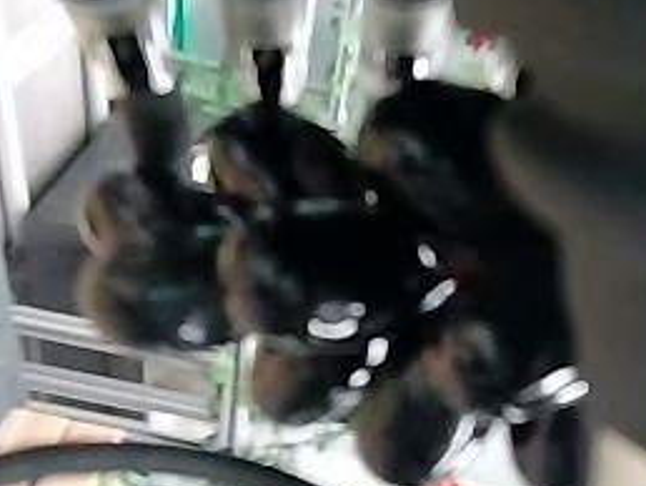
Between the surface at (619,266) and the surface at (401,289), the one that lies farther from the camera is the surface at (401,289).
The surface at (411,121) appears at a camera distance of 12.2cm.
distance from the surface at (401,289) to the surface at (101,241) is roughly 5.9cm
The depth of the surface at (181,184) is 15.9cm.
